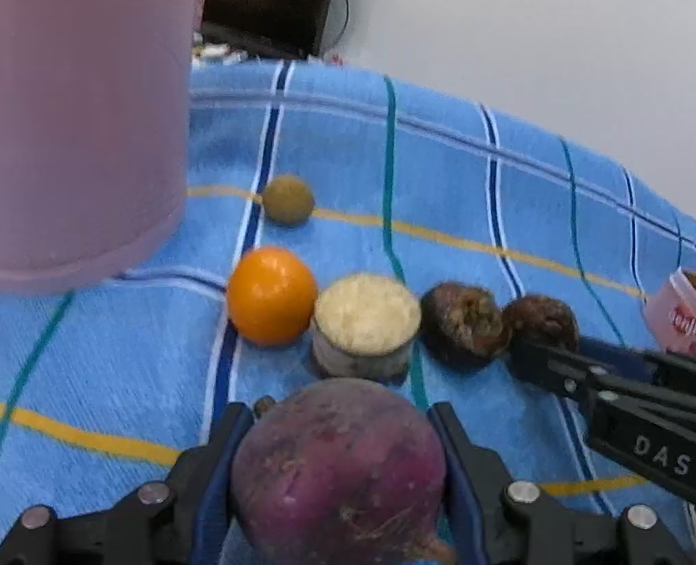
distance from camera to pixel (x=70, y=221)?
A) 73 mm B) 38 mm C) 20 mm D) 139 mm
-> D
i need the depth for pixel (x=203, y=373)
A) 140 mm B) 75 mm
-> A
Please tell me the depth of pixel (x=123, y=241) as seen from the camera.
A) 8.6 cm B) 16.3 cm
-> B
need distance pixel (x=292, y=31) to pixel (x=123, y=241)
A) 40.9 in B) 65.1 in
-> B
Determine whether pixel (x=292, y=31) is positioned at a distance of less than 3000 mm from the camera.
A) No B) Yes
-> B
